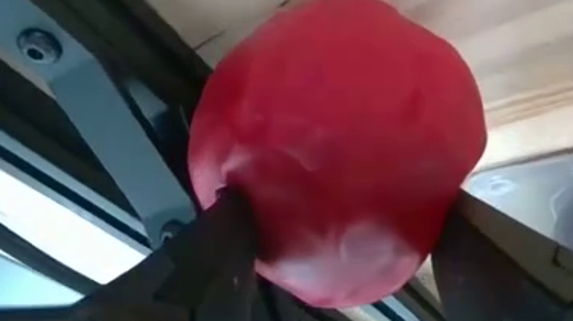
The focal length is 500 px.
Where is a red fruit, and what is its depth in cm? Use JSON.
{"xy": [339, 128], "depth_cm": 8.5}
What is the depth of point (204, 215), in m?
0.087
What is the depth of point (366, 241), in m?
0.090
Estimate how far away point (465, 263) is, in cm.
8.4
